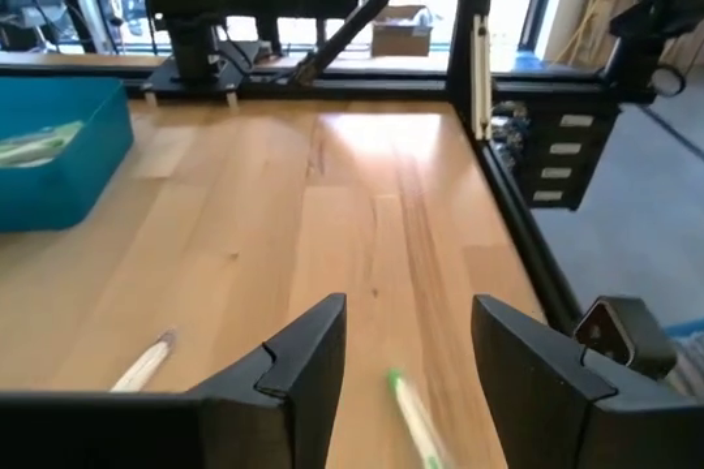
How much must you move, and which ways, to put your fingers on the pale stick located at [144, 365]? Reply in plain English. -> 15.2 cm to the left, 11.0 cm down and 12.4 cm forward in the gripper frame.
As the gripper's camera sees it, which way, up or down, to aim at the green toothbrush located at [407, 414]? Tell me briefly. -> In the picture, down.
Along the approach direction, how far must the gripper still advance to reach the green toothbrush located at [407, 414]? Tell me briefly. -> About 9.9 cm, forward only.
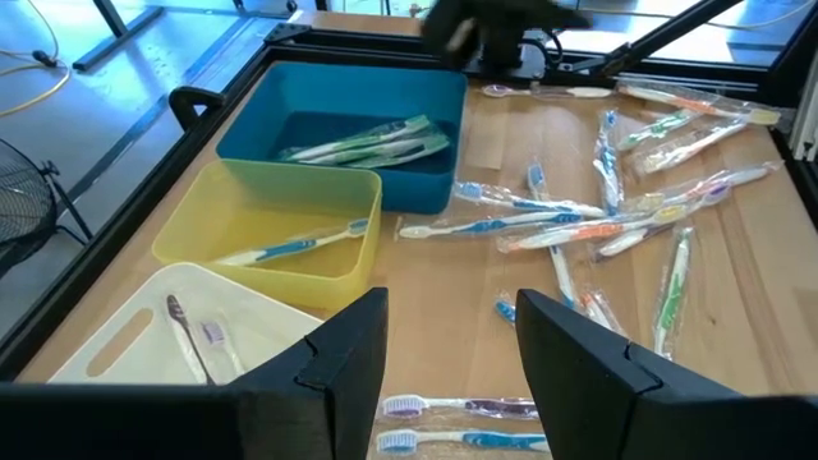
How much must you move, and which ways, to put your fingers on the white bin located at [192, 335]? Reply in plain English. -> 18.8 cm to the left, 13.4 cm down and 18.5 cm forward in the gripper frame.
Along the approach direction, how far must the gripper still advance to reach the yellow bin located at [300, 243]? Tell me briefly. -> About 29.4 cm, forward only.
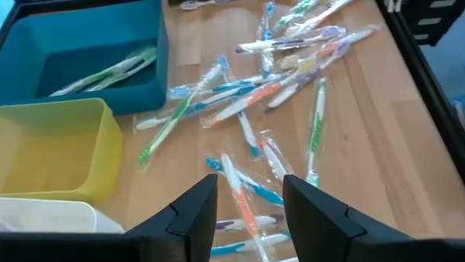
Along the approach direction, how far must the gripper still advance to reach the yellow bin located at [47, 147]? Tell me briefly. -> About 25.2 cm, forward only.
